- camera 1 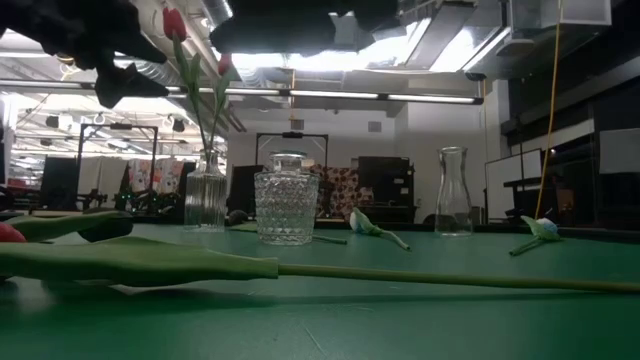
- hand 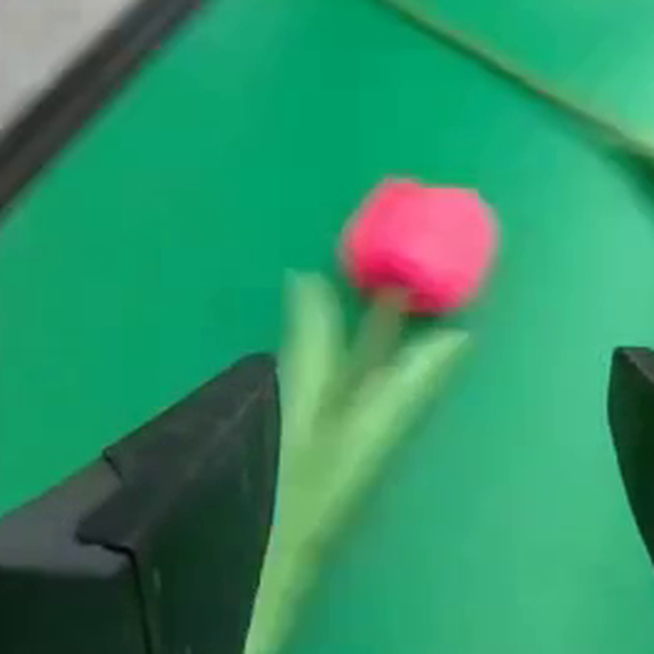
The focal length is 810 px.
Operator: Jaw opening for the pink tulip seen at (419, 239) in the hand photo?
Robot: 45mm
